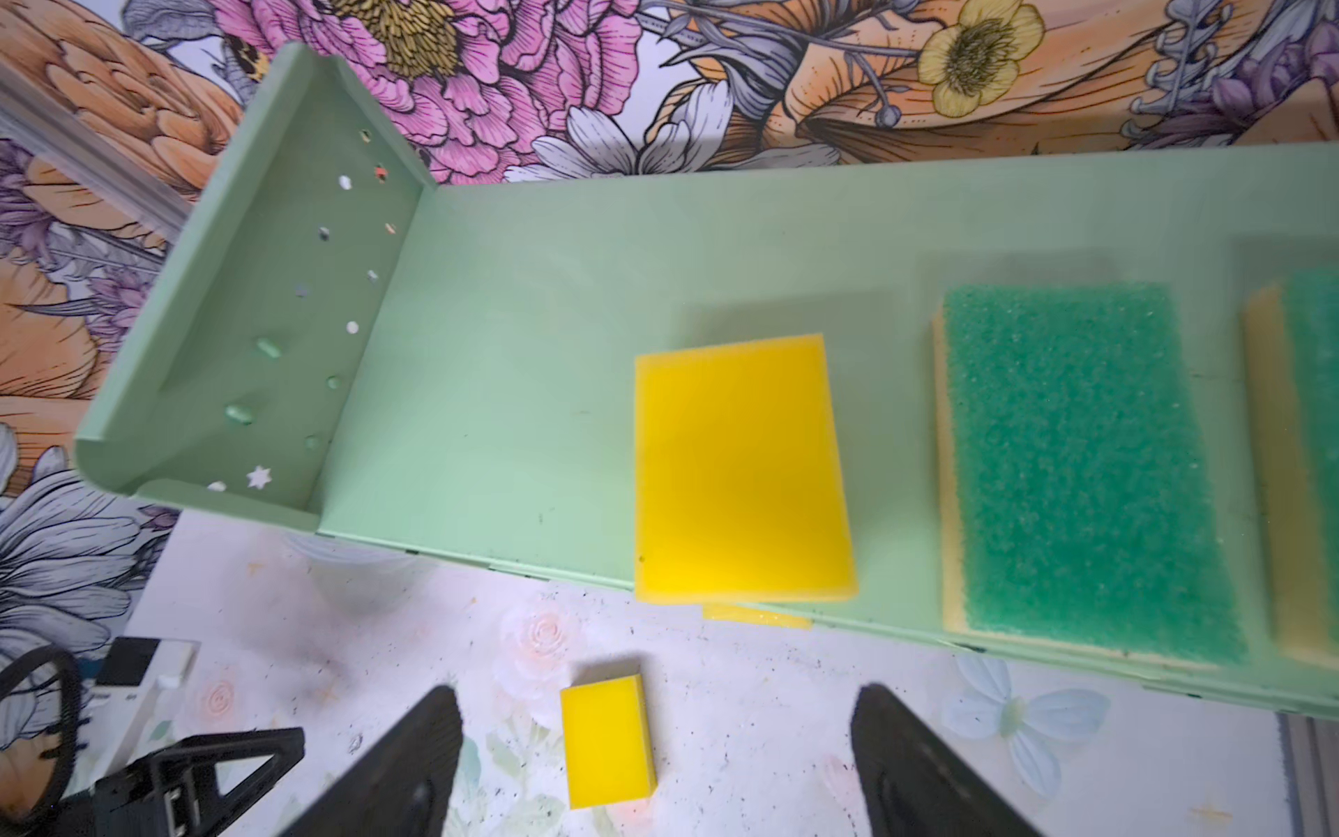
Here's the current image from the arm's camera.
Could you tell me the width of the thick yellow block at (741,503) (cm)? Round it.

7

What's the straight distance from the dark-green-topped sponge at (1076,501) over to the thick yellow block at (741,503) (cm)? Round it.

10

